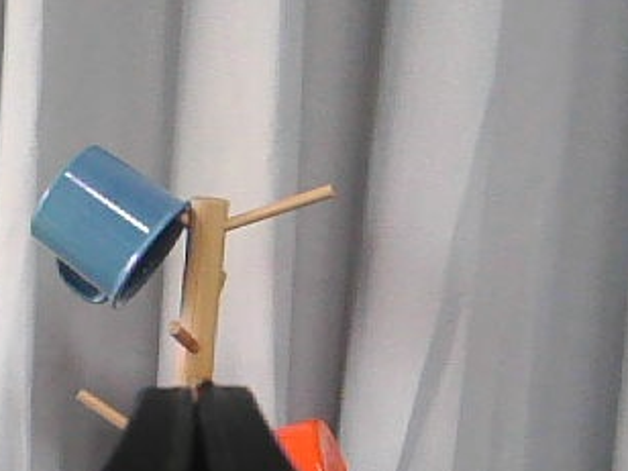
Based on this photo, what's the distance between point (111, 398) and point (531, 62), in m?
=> 0.371 metres
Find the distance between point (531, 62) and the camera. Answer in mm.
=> 637 millimetres
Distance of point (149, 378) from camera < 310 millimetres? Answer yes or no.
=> no
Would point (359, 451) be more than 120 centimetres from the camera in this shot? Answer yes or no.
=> no
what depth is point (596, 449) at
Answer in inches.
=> 27.8 inches
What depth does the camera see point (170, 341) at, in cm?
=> 68.8 centimetres
